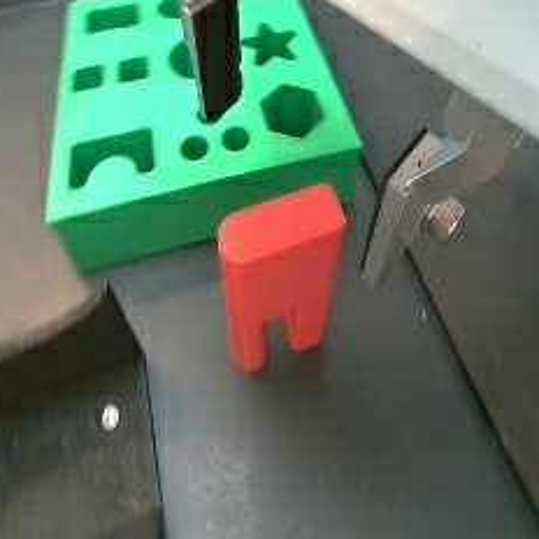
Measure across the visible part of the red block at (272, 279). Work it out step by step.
Real size: about 6.2 cm
Opposite edges: (224, 286), (336, 270)
Size in the image = sqrt((336 - 224)^2 + (286 - 270)^2) = 113 px
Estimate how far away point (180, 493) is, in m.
0.214
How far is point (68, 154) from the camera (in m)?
0.270
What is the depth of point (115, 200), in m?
0.249
